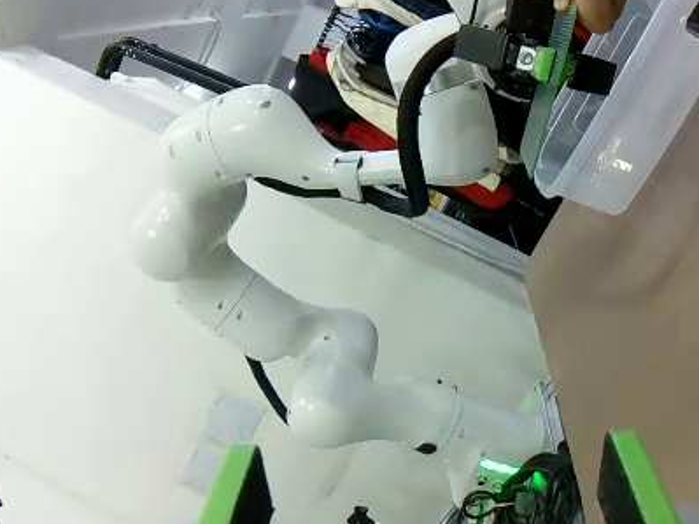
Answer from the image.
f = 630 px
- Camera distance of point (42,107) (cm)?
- 196.8 cm
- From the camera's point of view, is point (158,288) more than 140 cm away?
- yes
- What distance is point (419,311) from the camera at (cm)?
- 200.5 cm
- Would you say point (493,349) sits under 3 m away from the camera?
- yes
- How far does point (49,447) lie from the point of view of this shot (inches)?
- 101.0 in
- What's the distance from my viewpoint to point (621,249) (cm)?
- 68.0 cm
